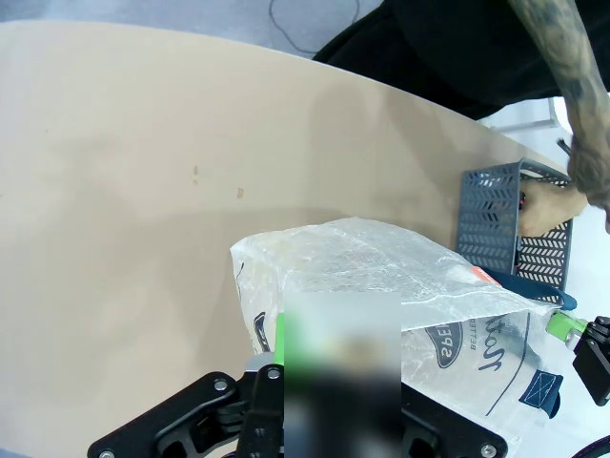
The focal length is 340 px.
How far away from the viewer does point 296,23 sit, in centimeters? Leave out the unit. 128.8
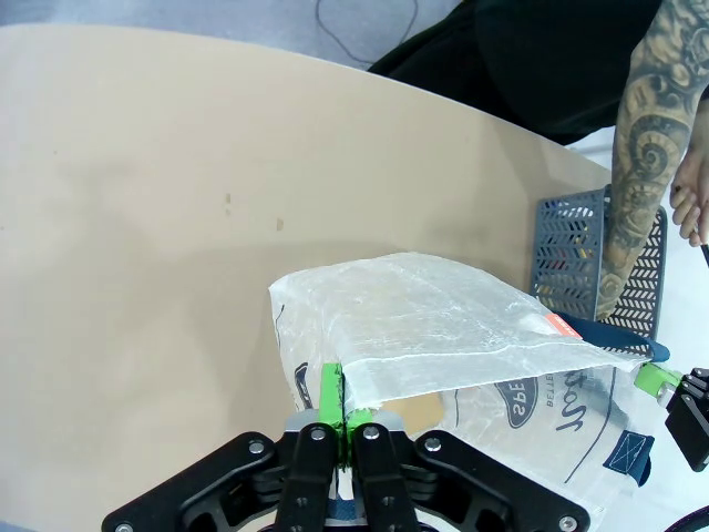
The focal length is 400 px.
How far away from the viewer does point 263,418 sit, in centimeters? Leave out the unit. 30.3
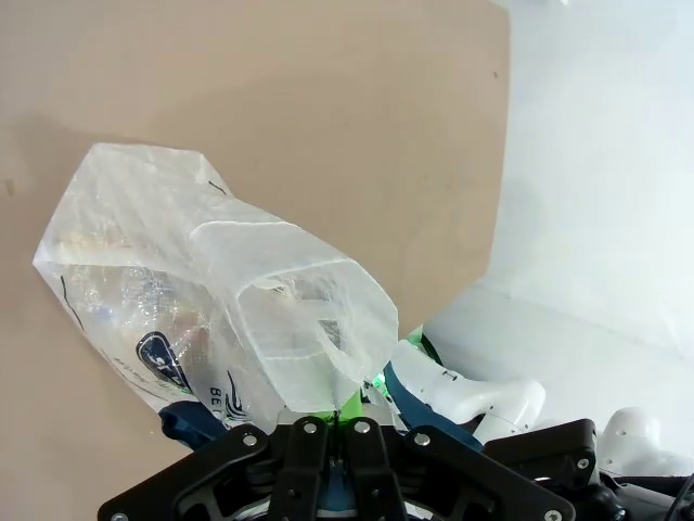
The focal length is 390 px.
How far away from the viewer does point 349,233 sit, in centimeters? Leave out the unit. 49.8
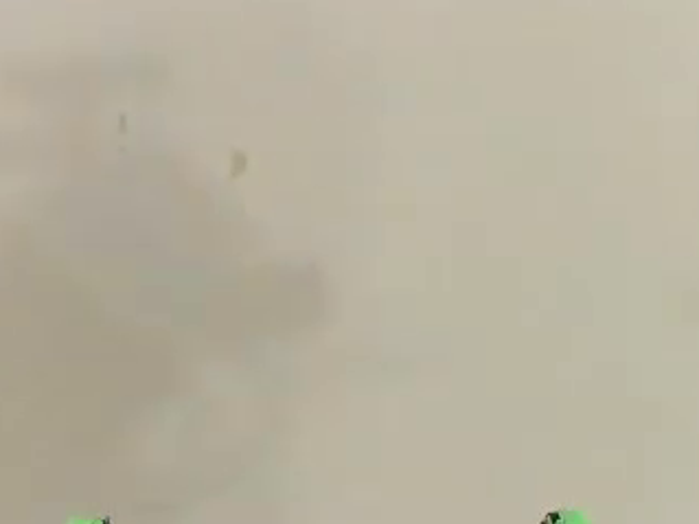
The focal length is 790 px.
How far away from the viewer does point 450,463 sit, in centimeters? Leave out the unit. 31.1
